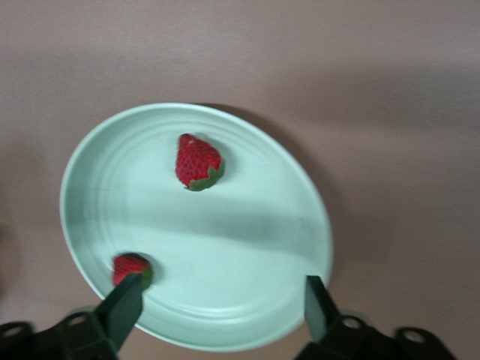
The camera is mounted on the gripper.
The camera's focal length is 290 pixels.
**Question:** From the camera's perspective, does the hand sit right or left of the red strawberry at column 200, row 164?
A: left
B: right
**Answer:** B

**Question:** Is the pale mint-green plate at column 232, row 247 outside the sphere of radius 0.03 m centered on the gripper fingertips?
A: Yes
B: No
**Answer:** A

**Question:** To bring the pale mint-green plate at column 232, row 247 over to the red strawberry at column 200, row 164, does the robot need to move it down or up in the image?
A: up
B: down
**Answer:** A

